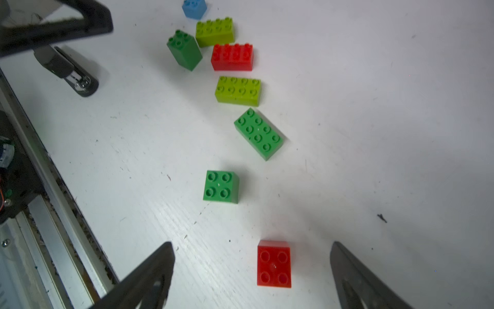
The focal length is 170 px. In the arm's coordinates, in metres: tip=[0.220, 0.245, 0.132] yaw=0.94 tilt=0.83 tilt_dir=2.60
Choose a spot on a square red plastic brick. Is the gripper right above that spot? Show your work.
Square red plastic brick: pixel (273, 251)
Where the gripper would land: (260, 237)
Gap right in the image ≈ 0.014 m
Gap up in the image ≈ -0.009 m
Image right, in the arm's axes = (cos(yaw), sin(yaw)) = (cos(0.94), sin(0.94)) = (0.590, 0.808)
Image up, in the arm's axes = (-sin(yaw), cos(yaw)) = (-0.808, 0.590)
Move = gap right · image right + gap up · image up = 0.014 · (0.590, 0.808) + (-0.009) · (-0.808, 0.590) = (0.016, 0.006) m
New position = tip + move = (0.220, 0.245) + (0.016, 0.006) = (0.236, 0.251) m
Length of the move = √(0.016² + 0.006²) = 0.017 m
Lined up (within 0.02 m)? 0.017 < 0.02, so yes
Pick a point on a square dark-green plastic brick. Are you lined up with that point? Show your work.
Square dark-green plastic brick: pixel (222, 181)
Where the gripper would land: (260, 237)
Gap right in the image ≈ -0.039 m
Gap up in the image ≈ 0.053 m
Image right, in the arm's axes = (cos(yaw), sin(yaw)) = (cos(0.94), sin(0.94)) = (0.590, 0.808)
Image up, in the arm's axes = (-sin(yaw), cos(yaw)) = (-0.808, 0.590)
Move = gap right · image right + gap up · image up = -0.039 · (0.590, 0.808) + 0.053 · (-0.808, 0.590) = (-0.066, 0.000) m
New position = tip + move = (0.220, 0.245) + (-0.066, 0.000) = (0.154, 0.245) m
Length of the move = √((-0.066)² + 0.000²) = 0.066 m
Lined up (within 0.02 m)? 0.066 ≥ 0.02, so no
